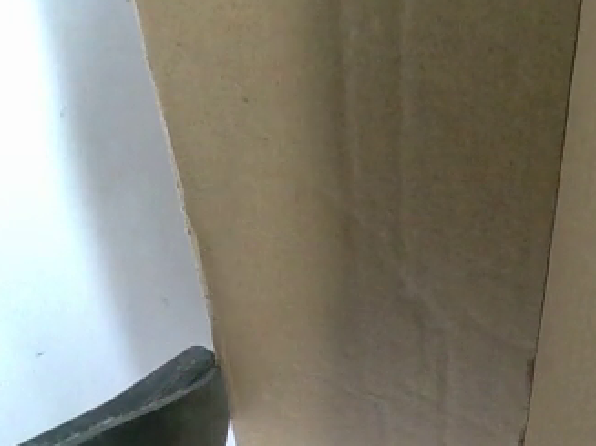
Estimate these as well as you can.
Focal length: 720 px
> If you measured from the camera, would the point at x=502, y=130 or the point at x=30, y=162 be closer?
the point at x=502, y=130
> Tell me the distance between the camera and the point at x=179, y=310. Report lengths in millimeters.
269 mm
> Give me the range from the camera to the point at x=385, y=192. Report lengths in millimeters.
100 mm
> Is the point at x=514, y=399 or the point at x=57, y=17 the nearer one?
the point at x=514, y=399
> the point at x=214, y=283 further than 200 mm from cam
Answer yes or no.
no
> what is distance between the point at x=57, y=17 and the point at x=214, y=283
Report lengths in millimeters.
158 mm
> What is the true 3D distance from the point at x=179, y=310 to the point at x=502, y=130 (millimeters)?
197 mm
